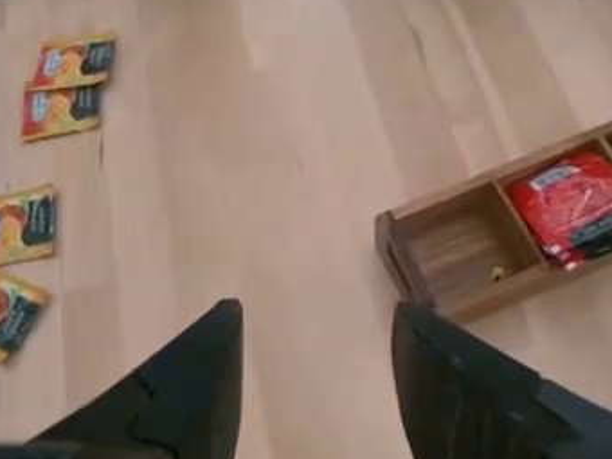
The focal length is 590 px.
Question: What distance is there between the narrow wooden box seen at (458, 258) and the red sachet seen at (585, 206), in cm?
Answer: I'd say 8.8 centimeters.

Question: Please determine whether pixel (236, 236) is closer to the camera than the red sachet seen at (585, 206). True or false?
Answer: false

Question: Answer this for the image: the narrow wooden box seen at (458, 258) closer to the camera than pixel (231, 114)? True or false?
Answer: true

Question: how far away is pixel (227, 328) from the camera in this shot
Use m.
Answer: Looks like 0.094 meters.

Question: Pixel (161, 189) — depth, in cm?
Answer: Pixel (161, 189) sits about 47.8 centimeters away.

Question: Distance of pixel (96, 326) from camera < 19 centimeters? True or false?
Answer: false

